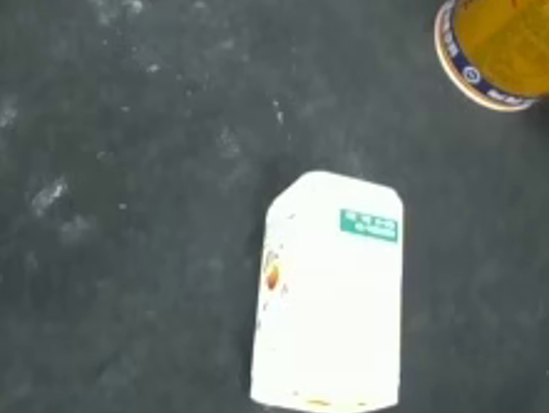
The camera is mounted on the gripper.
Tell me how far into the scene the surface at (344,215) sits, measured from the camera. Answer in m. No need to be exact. approx. 0.29 m
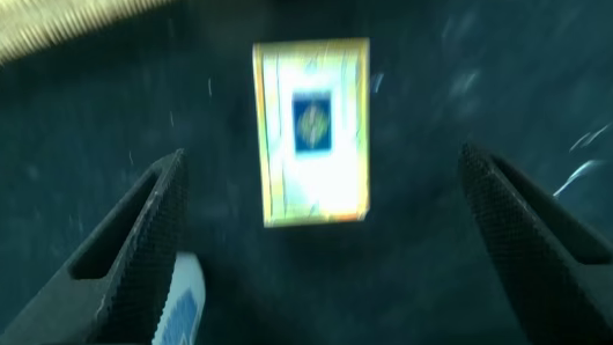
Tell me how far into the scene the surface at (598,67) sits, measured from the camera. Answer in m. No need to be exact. approx. 0.24 m
